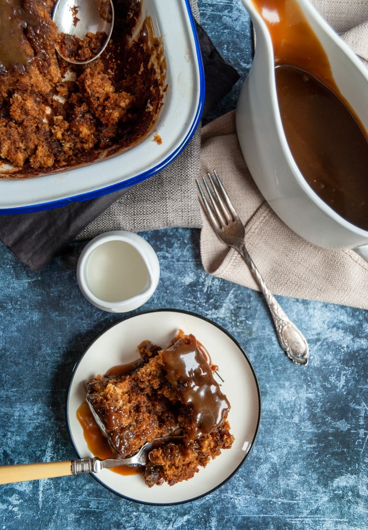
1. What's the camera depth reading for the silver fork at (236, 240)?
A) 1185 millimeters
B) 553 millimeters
B
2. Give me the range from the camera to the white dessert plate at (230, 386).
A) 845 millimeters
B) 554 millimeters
B
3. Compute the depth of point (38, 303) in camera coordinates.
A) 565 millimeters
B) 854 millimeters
A
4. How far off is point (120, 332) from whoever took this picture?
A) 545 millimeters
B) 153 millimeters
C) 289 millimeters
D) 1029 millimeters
A
